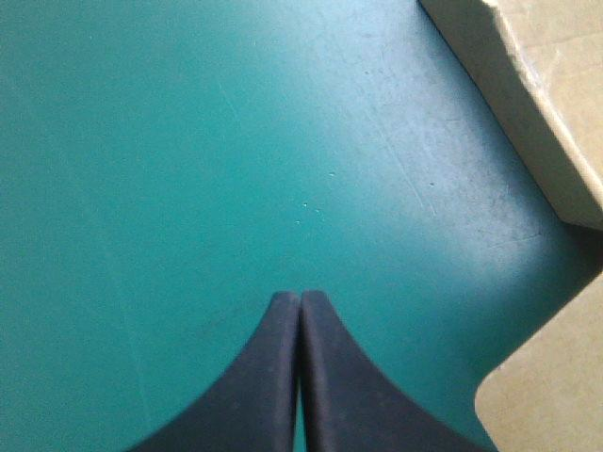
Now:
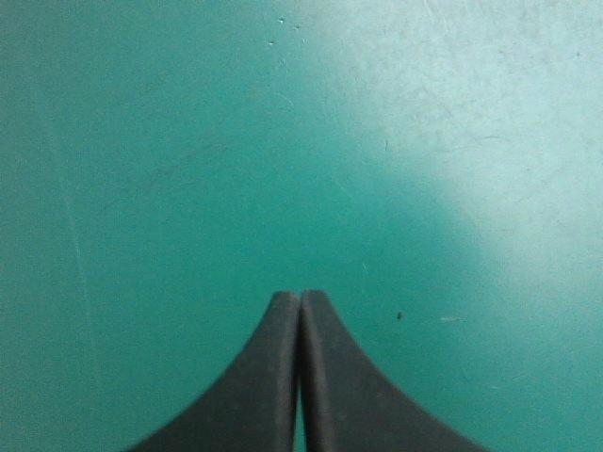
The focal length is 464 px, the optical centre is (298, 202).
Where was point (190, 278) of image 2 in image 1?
hidden
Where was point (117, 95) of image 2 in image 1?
[175, 263]
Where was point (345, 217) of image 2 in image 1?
hidden
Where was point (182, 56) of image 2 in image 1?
[227, 232]
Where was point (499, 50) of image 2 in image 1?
[473, 230]
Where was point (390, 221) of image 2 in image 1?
[402, 366]
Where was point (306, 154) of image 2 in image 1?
hidden
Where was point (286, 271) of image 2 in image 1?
hidden
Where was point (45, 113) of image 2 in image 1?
[116, 277]
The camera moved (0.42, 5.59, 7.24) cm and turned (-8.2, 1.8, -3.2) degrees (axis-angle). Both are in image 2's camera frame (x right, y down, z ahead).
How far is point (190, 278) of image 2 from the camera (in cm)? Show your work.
In image 1: hidden, so can't triangulate
Depth by eye ≈ 28.3 cm
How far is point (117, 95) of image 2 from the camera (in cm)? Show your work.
In image 1: (175, 263)
Lens distortion: small
Corrected for the turn = (175, 263) rotated by (8.2, -1.8, 3.2) degrees = (159, 189)
Disparity in y = 189 - 95 = 94 px
Pixels from centre = 189 - 202 = -13 px
Depth = (focal length * move down - pixels from centre * move ahead) / disparity = (464 * 5.59 - (-13) * 7.24) / 94 = (2593.76 - (-94.12)) / 94 = 2687.88 / 94 = 28.6 cm
